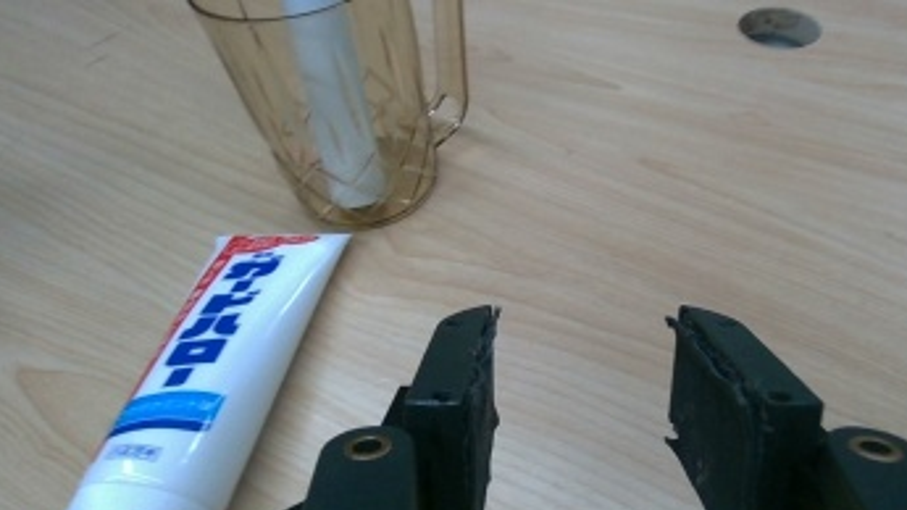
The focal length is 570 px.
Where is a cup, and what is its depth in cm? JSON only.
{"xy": [340, 101], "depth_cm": 21.6}
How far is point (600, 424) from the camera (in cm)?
20.4
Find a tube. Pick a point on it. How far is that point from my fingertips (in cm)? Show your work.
Where the fingertips would meet: at (580, 348), depth ≈ 11.2 cm
Tube: at (203, 387), depth ≈ 18.3 cm
Ahead = object depth - fingertip depth = 18.3 - 11.2 = 7.1 cm
Right of the fingertips ≈ -11.6 cm
Down from the fingertips ≈ 1.7 cm
Total distance = sqrt(ahead^2 + right^2 + down^2) = sqrt(7.1^2 + (-11.6)^2 + 1.7^2) = 13.7 cm
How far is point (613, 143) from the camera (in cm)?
29.5
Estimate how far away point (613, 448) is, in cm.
19.9
